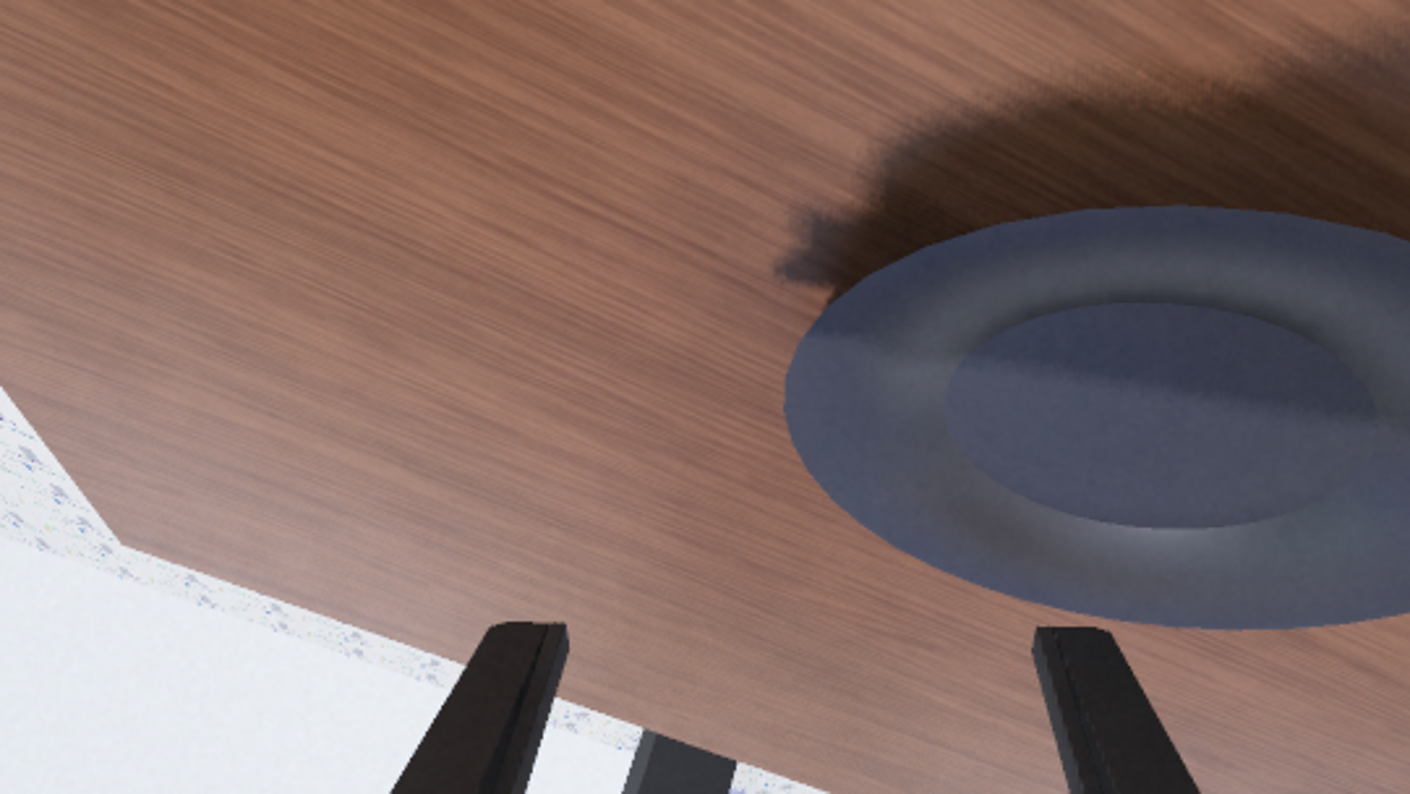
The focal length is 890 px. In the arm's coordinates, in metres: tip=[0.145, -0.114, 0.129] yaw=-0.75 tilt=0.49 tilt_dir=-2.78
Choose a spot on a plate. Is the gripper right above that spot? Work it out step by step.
Plate: pixel (1207, 419)
Where the gripper would land: (891, 277)
Gap right in the image ≈ 0.062 m
Gap up in the image ≈ -0.036 m
Image right, in the arm's axes = (cos(yaw), sin(yaw)) = (cos(-0.75), sin(-0.75)) = (0.732, -0.682)
Image up, in the arm's axes = (-sin(yaw), cos(yaw)) = (0.682, 0.732)
Move = gap right · image right + gap up · image up = 0.062 · (0.732, -0.682) + (-0.036) · (0.682, 0.732) = (0.021, -0.069) m
Goal = tip + move = (0.145, -0.114) + (0.021, -0.069) = (0.166, -0.183) m
Distance to move = √(0.021² + (-0.069)²) = 0.072 m
Lined up (within 0.02 m)? 0.072 ≥ 0.02, so no
